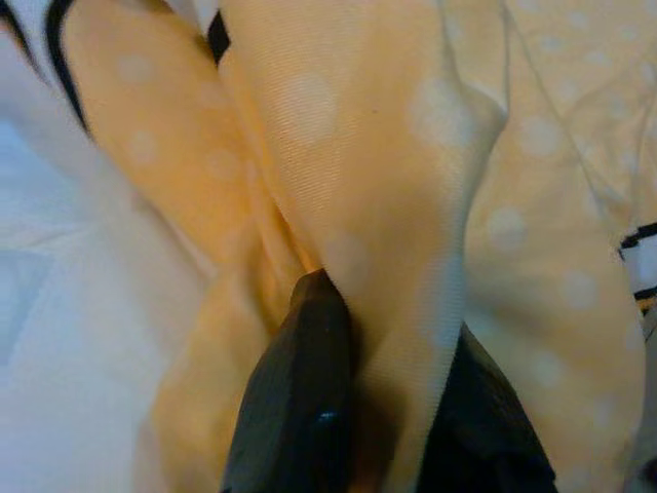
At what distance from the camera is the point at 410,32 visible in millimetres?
72

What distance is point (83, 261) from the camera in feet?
0.429

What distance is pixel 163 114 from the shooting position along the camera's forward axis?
113mm

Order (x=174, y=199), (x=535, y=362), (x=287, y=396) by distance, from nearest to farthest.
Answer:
1. (x=287, y=396)
2. (x=535, y=362)
3. (x=174, y=199)

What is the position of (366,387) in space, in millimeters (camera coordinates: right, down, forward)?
(5, 21, 65)

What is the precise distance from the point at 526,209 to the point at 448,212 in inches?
1.89

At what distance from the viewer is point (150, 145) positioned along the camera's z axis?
113 mm

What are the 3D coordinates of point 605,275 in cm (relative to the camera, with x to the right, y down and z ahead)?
(6.5, 0.6, 9.8)

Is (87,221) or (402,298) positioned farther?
(87,221)

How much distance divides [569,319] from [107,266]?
0.131 meters

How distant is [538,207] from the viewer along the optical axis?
0.099 metres

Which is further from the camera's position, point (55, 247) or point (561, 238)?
point (55, 247)

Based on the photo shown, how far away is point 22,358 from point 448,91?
136 millimetres

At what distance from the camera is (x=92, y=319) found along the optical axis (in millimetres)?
125

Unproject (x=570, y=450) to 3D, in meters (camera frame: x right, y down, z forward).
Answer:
(0.054, 0.045, 0.093)

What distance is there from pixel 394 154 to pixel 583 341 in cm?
6.7

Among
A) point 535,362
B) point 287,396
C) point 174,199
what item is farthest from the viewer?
point 174,199

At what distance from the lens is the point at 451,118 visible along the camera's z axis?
66 millimetres

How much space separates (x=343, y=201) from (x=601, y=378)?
0.075m

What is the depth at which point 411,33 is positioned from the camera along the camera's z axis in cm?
7.2

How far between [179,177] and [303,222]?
0.052 meters

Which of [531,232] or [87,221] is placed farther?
[87,221]

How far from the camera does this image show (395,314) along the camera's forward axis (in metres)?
0.064
